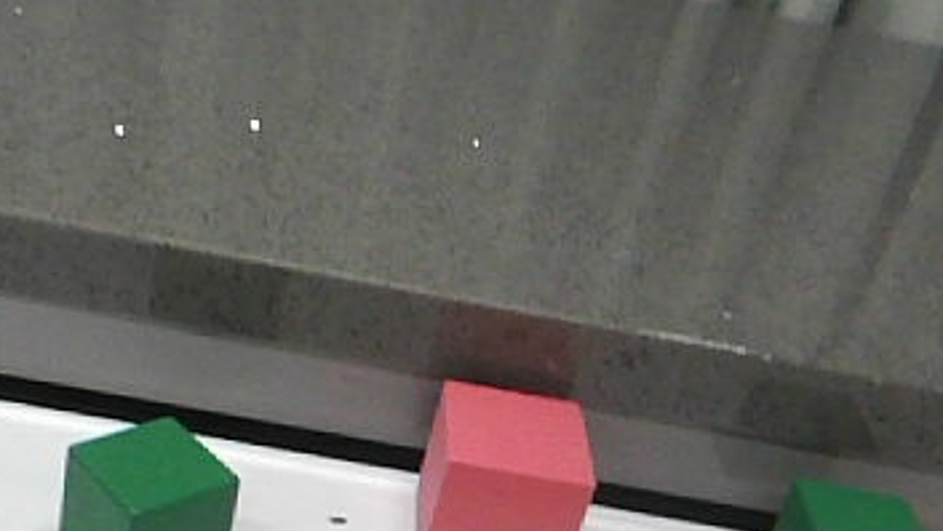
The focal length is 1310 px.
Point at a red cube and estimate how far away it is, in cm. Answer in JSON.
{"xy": [506, 473], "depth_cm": 50.9}
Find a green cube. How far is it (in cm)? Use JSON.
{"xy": [150, 500], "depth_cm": 47.3}
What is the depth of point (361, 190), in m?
0.631
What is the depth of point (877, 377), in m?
0.559
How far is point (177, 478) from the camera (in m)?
0.485
